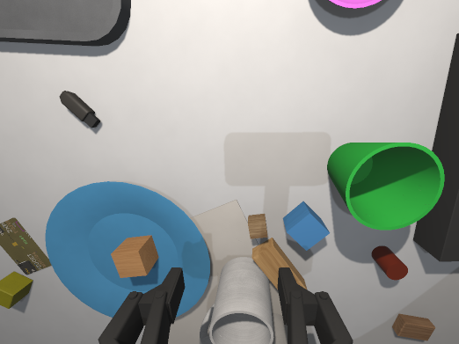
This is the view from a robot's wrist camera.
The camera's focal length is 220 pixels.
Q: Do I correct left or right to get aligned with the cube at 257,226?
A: right
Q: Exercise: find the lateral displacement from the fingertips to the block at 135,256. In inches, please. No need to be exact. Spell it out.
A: five inches left
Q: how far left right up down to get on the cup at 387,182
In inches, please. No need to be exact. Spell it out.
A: six inches right, one inch up
